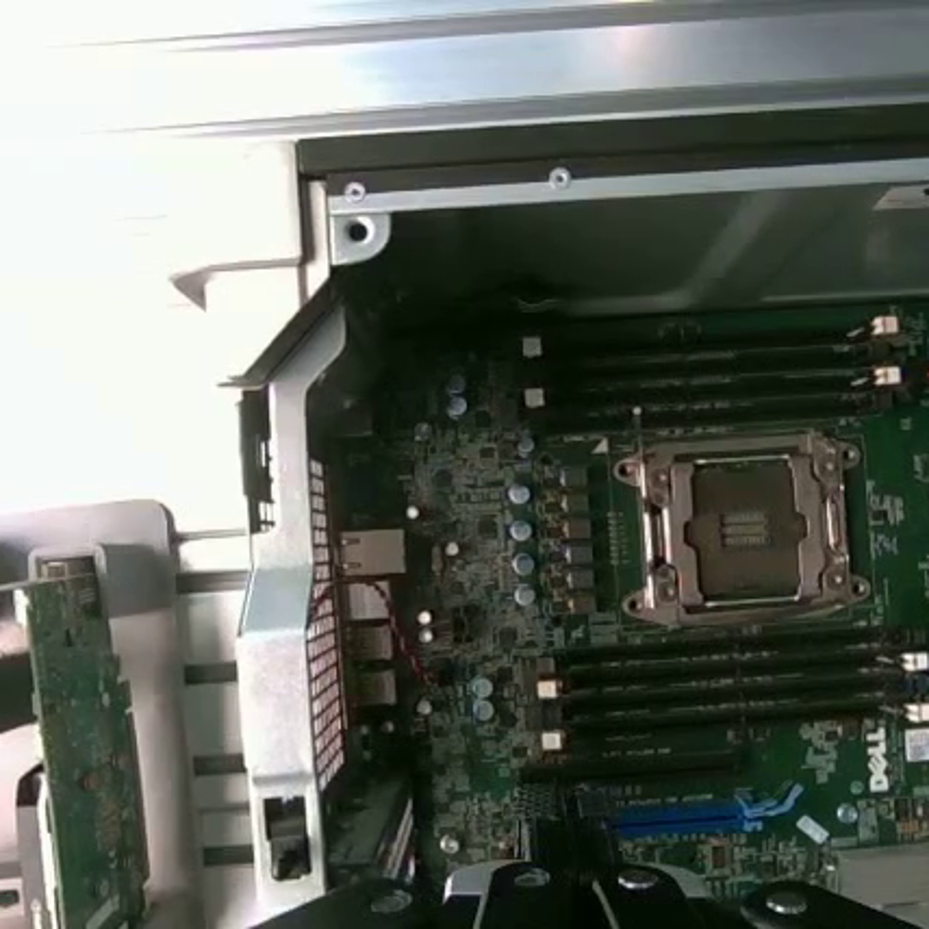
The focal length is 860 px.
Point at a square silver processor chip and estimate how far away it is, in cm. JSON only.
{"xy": [743, 511], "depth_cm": 35.0}
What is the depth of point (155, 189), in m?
0.206
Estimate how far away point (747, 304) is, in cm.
35.0
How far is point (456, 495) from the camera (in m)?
0.352
